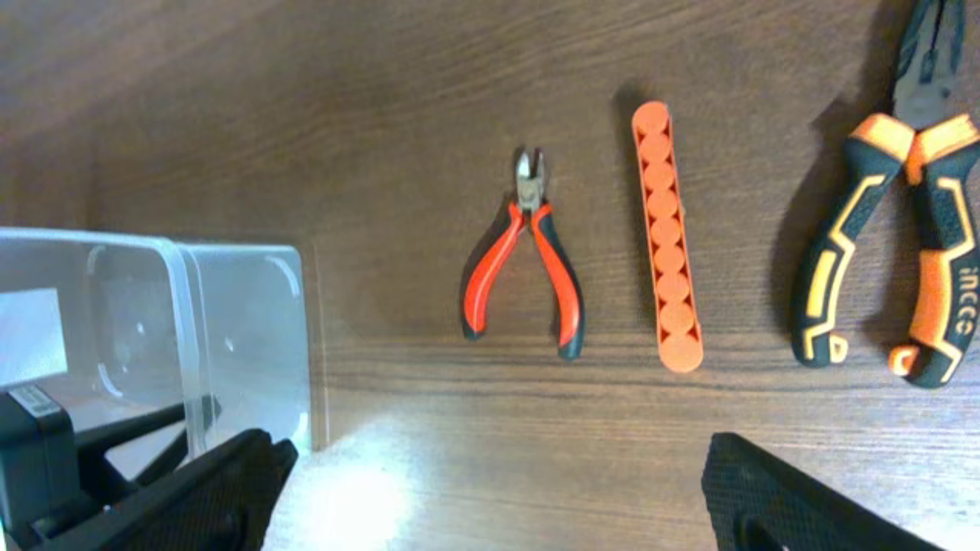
Which side border of the image, left or right, has more space between it and the container at (155, 322)?
Answer:
right
To group a napkin with the container at (155, 322), which side of the photo, right or left, should it be placed on?
Answer:
left
